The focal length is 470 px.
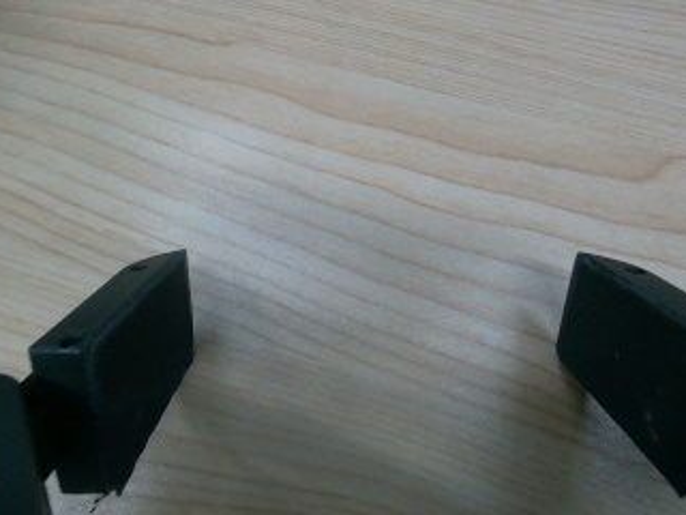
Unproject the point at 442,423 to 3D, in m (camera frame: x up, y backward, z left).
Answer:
(-0.033, -0.094, -0.020)

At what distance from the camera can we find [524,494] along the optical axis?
89 millimetres

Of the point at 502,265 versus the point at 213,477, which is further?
the point at 502,265

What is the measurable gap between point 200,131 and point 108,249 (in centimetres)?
4.1

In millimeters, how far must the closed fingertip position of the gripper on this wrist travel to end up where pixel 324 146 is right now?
41

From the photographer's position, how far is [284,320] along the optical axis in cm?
10.4

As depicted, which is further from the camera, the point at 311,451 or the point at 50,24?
the point at 50,24

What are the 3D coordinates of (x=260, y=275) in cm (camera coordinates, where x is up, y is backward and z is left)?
(-0.4, -10.9, 1.9)

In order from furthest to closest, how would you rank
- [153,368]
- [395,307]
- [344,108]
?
[344,108] > [395,307] > [153,368]

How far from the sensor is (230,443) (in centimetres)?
9.2

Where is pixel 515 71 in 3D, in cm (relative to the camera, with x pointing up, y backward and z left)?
(5.6, -14.2, -5.2)

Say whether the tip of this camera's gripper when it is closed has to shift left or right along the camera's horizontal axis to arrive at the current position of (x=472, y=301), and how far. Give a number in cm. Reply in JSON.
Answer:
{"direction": "right", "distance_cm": 2.4}

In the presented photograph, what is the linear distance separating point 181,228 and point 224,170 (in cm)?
2.0

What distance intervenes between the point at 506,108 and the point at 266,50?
2.95 inches

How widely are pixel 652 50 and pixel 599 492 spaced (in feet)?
0.436

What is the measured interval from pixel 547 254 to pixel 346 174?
54 millimetres

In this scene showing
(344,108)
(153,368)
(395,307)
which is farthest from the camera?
(344,108)

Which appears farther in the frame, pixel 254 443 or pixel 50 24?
pixel 50 24

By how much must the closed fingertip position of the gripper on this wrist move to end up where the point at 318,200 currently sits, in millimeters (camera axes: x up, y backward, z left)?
(21, -6, 12)

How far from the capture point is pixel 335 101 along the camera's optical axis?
13.5 centimetres

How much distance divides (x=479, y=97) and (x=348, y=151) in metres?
0.043

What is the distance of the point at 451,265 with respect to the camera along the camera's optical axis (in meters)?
0.111

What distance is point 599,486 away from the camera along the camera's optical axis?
0.090 m

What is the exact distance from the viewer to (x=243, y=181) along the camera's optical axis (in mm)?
121

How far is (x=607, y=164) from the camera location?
126 mm

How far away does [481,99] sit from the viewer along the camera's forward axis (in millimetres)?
136

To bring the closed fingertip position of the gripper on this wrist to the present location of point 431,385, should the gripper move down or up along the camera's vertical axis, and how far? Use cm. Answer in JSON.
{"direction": "down", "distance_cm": 2.0}
